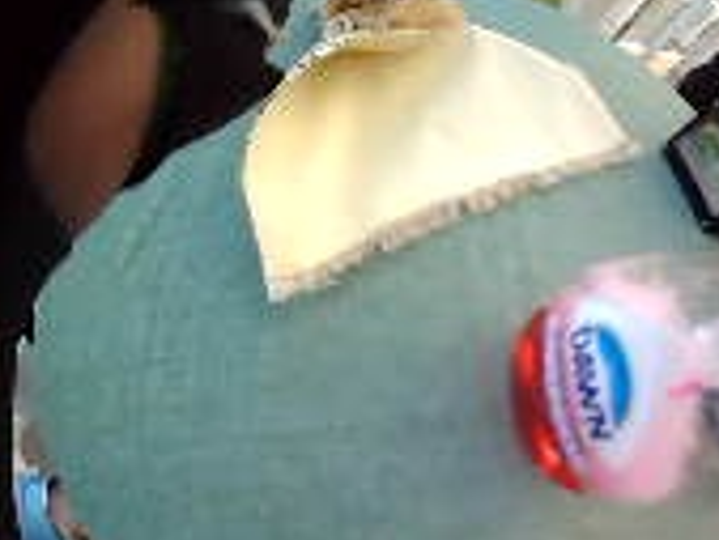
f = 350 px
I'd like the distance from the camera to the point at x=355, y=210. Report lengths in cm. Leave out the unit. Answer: 22.3
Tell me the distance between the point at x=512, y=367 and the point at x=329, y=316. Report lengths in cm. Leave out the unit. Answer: 10.6
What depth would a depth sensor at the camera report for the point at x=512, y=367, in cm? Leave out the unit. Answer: 17.3
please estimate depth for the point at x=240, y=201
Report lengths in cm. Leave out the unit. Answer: 23.3
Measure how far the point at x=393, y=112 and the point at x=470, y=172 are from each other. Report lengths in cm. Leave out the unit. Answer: 7.9
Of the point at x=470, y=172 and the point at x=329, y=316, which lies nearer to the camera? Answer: point at x=329, y=316
